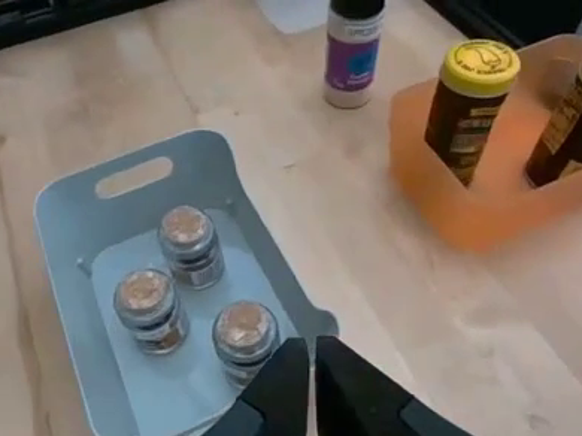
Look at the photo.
What's the grasp width for the small spice jar @ x=148, y=308?
[a] 0.7 inches
[b] 7.1 inches
[c] 3.2 inches
[d] 1.5 inches
Answer: [d]
Depth reading at the small spice jar @ x=148, y=308?
[a] 11.5 inches
[b] 8.1 inches
Answer: [a]
